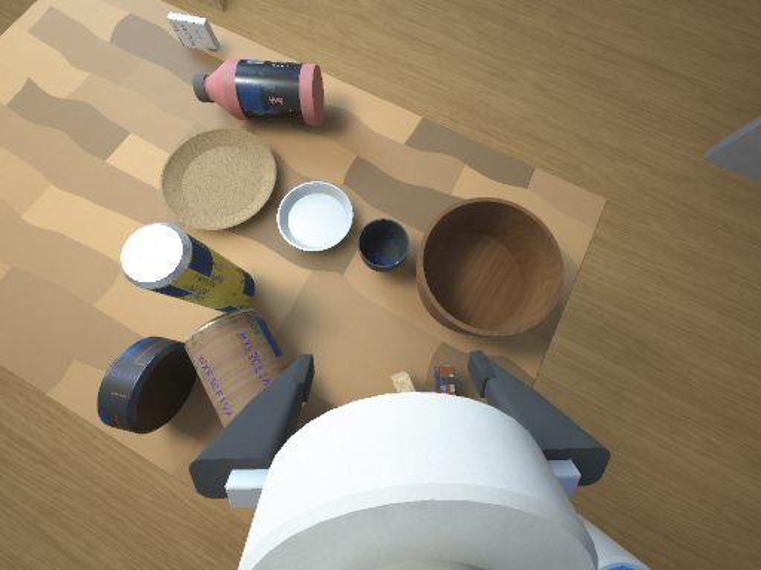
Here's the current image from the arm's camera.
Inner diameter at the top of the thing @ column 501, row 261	13.1 cm
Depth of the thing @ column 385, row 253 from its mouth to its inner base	3.8 cm
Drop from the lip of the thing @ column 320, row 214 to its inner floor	1.1 cm
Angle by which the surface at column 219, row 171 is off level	0°
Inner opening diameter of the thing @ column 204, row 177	13.6 cm
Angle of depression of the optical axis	77°
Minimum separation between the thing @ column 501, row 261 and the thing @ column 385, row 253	1.1 cm
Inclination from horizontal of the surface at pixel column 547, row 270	87°
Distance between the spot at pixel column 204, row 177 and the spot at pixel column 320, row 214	15.7 cm
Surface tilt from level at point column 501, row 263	0°
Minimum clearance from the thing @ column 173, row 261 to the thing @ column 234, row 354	1.7 cm
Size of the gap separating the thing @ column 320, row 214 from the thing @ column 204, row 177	1.7 cm
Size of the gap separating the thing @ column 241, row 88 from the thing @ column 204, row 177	1.1 cm
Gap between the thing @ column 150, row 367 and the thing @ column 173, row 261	3.9 cm
